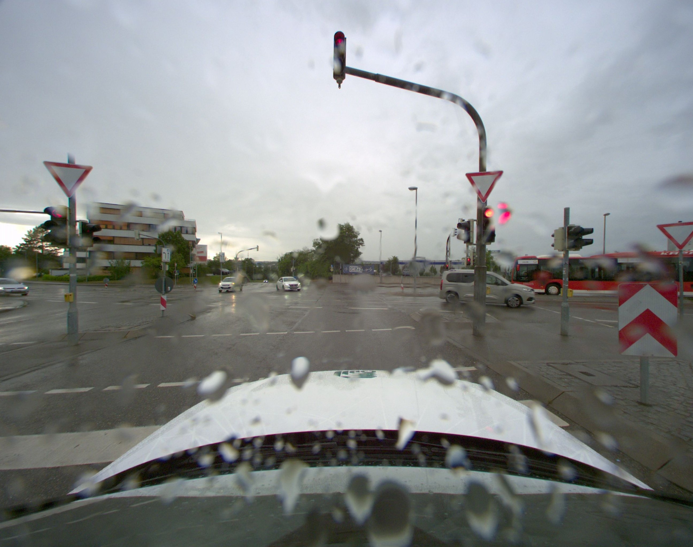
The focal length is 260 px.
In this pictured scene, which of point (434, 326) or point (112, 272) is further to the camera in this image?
point (112, 272)

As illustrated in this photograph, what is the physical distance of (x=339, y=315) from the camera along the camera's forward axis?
9.66 m

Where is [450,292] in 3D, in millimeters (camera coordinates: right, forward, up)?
(5231, 13641, -1040)

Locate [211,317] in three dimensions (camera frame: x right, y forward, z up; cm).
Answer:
(-505, 937, -164)

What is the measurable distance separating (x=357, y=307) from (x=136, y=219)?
66508 millimetres

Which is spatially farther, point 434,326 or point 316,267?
point 316,267

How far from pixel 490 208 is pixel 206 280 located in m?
61.3

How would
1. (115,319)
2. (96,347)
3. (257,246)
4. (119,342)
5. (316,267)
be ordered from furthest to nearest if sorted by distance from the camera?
(316,267) > (257,246) > (115,319) > (119,342) > (96,347)

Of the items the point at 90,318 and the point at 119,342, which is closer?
the point at 119,342

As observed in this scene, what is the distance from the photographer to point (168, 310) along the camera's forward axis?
8930 mm

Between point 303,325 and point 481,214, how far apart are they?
5621mm

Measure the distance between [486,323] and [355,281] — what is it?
3604 centimetres

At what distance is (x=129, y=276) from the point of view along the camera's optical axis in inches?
2049

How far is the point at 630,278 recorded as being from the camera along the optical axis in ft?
58.1

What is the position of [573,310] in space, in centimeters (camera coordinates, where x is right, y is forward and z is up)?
(256, 298, -44)

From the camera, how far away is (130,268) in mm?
56588

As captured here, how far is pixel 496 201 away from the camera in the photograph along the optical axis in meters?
6.21

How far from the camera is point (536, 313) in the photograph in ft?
33.9

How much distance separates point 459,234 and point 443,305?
21.8 feet

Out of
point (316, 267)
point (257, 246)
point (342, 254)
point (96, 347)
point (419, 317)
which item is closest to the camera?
point (96, 347)

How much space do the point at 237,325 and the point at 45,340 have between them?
435 centimetres

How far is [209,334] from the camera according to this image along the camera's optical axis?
6.73m

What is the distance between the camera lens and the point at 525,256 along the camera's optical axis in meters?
19.7
